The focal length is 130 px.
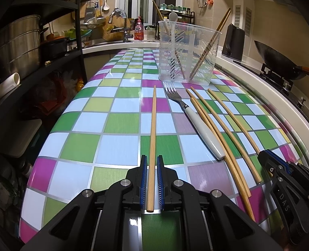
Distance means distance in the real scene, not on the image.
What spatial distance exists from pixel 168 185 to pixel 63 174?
11.4cm

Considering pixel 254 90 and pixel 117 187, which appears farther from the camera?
pixel 254 90

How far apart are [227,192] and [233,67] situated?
49.2 cm

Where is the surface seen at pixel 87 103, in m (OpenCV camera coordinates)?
(-0.123, -0.040, 0.202)

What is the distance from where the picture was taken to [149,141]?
5.95 inches

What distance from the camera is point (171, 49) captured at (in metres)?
0.250

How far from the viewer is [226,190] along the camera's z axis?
104 mm

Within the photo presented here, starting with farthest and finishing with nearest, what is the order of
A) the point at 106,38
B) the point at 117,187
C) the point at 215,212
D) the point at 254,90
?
the point at 106,38 > the point at 254,90 > the point at 117,187 > the point at 215,212

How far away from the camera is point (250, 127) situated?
0.184 meters

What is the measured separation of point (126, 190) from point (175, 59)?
0.289 m

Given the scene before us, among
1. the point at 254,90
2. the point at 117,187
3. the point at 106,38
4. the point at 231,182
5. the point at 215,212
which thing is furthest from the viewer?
the point at 106,38

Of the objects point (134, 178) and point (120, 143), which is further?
point (120, 143)

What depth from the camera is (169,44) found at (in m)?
0.243

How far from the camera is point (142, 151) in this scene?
0.140m

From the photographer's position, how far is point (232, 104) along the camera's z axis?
0.237 metres

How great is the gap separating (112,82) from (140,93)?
3.47 inches

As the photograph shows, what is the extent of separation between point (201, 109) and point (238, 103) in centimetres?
12.9

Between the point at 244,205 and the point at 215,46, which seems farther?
the point at 215,46

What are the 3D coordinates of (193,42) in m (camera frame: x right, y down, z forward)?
(0.092, -0.194, 0.234)

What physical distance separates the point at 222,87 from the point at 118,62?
38.4 centimetres

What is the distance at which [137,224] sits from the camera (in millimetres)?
80

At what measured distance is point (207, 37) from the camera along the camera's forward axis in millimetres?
219

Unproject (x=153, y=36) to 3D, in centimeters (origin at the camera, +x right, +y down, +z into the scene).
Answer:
(-1.1, -96.7, 110.8)
